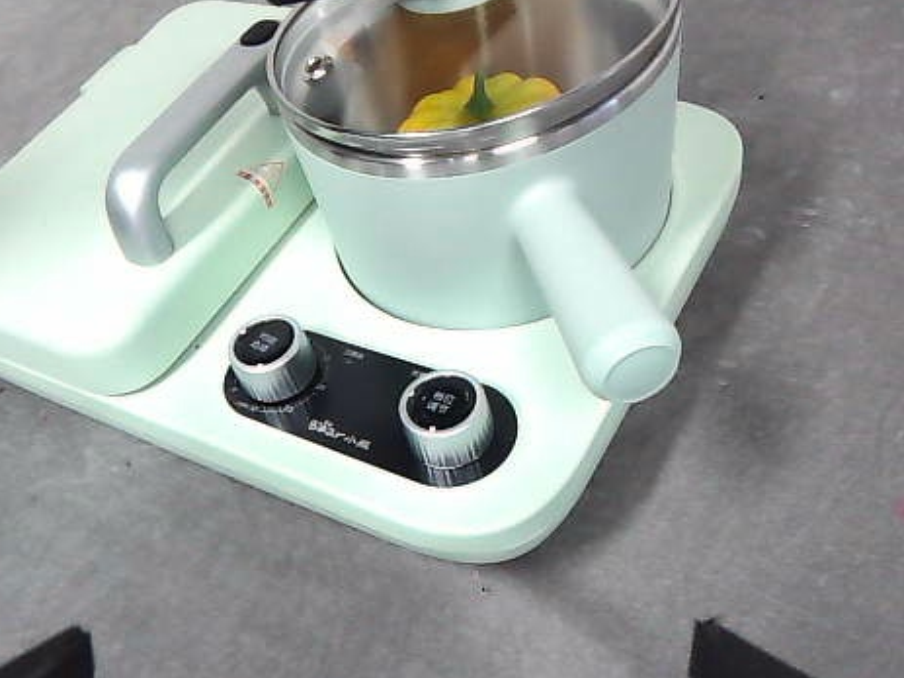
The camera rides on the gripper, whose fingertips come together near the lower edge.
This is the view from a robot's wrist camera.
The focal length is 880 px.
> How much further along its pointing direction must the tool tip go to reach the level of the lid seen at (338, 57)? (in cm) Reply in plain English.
Projected onto the approach axis, the distance from the fingertips to the lid seen at (338, 57) comes to 30.1 centimeters.
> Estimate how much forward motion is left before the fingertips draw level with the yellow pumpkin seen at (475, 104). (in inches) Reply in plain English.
The axial distance from the jaws to the yellow pumpkin seen at (475, 104) is 10.8 inches.
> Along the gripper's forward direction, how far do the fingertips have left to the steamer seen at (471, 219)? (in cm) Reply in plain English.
Looking down the gripper's axis, the fingertips are behind the steamer seen at (471, 219) by 22.3 centimeters.
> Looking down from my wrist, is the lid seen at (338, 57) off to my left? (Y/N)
Y
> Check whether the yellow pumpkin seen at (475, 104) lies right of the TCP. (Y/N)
Y
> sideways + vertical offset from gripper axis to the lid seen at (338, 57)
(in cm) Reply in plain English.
To line the gripper up with the lid seen at (338, 57) in its own frame, it should move 2.2 centimeters to the left and 8.9 centimeters up.
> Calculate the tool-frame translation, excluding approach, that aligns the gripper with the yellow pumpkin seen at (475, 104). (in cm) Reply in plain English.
The alignment correction needed for the yellow pumpkin seen at (475, 104) in the tool frame is 3.4 centimeters to the right and 7.1 centimeters up.
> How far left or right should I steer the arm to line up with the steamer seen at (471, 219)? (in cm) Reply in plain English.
To be in line with the steamer seen at (471, 219), the fingertips should slide 2.9 centimeters to the right.
